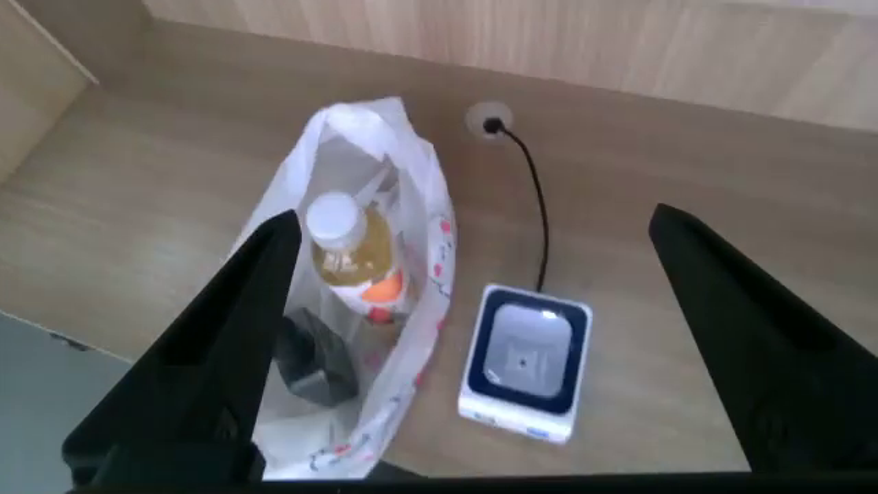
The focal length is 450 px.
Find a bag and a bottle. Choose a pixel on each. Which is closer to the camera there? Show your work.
Bag: at (361, 155), depth ≈ 47.3 cm
Bottle: at (354, 253), depth ≈ 30.9 cm
Compare the depths: 30.9 < 47.3
Closer to the camera: bottle
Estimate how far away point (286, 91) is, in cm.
62.1
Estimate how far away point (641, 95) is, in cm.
54.3
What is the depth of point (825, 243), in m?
0.429
